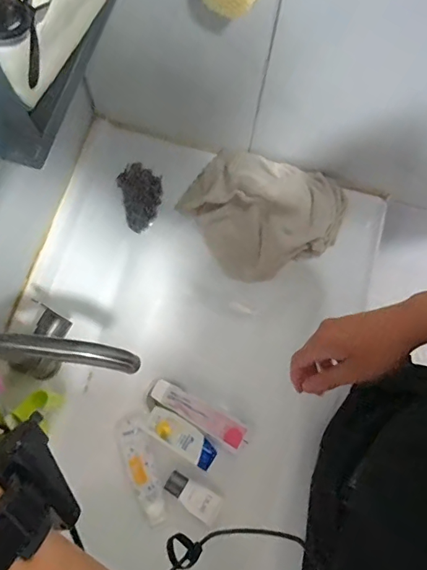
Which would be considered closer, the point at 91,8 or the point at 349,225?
the point at 91,8

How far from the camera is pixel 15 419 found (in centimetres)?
55.0

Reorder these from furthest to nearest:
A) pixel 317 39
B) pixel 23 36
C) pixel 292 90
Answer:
pixel 292 90
pixel 317 39
pixel 23 36

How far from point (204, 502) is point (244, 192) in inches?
19.33

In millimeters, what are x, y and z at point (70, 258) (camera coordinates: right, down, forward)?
(-235, -44, 739)

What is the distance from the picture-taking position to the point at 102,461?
2.341 ft

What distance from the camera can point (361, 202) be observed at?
0.74 metres

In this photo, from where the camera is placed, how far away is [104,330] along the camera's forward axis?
0.69m

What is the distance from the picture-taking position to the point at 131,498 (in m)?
0.70

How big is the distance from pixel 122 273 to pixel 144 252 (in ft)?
0.17

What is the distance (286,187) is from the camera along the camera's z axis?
709mm

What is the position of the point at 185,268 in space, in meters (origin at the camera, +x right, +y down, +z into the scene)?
(-0.048, -0.029, 0.792)

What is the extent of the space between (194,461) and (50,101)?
57.6cm

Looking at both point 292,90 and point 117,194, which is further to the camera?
point 117,194

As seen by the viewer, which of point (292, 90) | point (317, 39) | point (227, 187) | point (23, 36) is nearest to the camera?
point (23, 36)

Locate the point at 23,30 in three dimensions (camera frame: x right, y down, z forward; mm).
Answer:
(-149, -200, 353)

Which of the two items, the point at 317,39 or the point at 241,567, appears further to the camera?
the point at 241,567

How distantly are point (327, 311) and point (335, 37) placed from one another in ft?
1.39

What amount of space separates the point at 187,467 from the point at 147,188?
0.45 meters

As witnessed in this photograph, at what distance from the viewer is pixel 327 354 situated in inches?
19.40

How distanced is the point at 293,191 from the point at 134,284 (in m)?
0.31

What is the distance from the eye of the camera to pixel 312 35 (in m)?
0.52

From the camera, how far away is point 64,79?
1.208 ft
